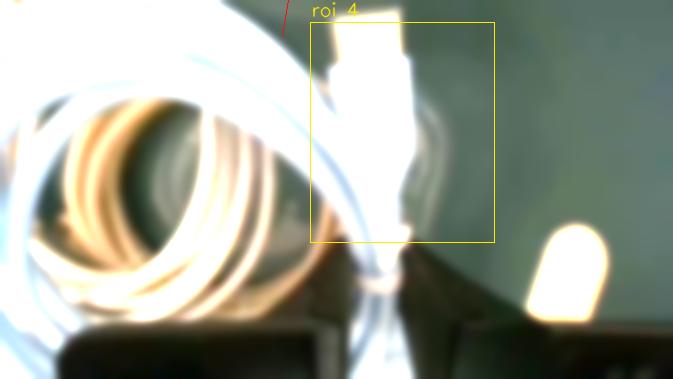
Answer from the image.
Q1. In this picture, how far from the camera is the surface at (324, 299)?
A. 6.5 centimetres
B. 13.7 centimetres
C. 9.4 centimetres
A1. A.

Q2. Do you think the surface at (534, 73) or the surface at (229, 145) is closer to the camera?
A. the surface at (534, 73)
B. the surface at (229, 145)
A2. B.

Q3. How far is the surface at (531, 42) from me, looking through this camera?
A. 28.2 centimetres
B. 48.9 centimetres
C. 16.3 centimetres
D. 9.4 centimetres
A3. C.

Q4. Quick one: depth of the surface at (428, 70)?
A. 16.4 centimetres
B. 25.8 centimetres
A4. A.

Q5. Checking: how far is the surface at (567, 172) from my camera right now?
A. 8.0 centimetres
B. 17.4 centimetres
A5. B.

